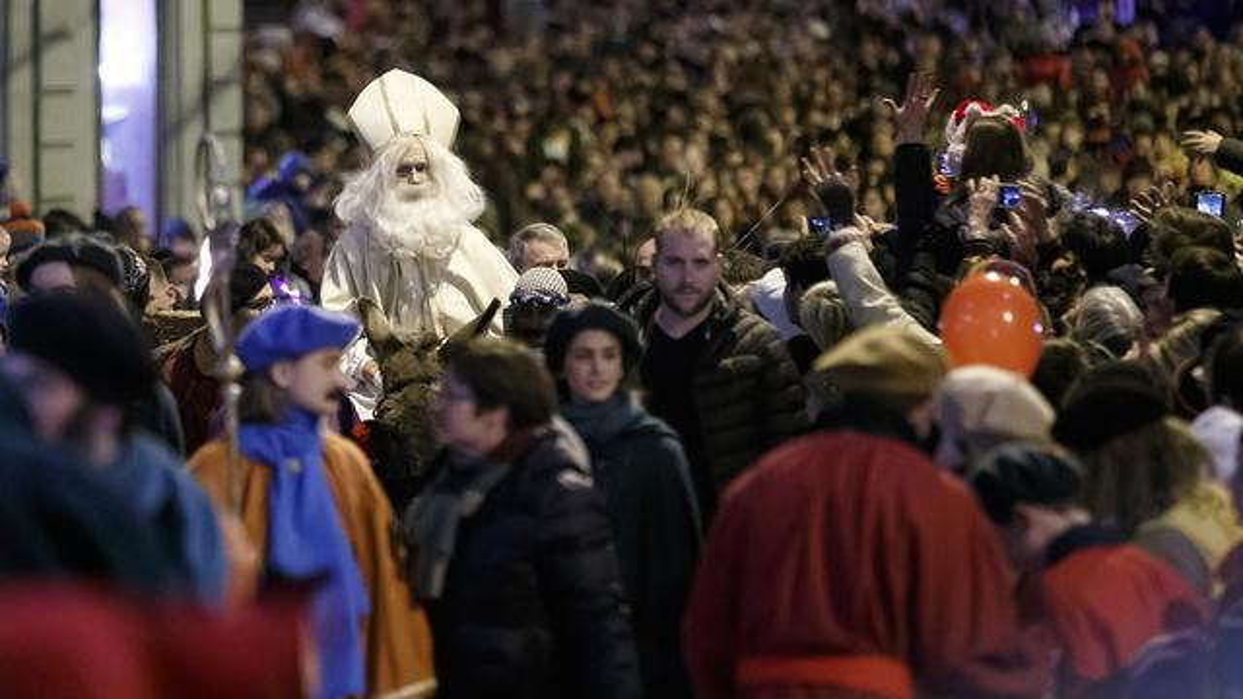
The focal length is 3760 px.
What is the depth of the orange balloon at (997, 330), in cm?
1029.7
